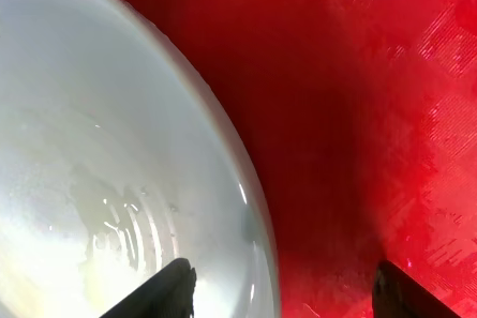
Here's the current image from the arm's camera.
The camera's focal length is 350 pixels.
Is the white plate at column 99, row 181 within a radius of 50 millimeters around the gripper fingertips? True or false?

false

